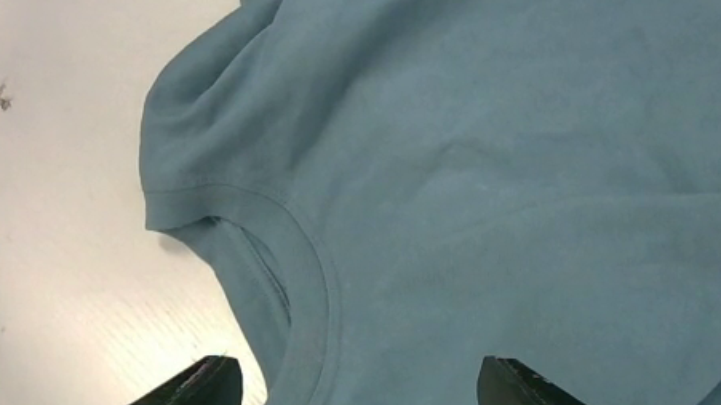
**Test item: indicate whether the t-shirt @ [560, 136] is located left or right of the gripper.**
right

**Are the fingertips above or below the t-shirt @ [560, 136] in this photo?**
below

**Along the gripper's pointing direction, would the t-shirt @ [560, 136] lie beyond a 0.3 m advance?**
nope

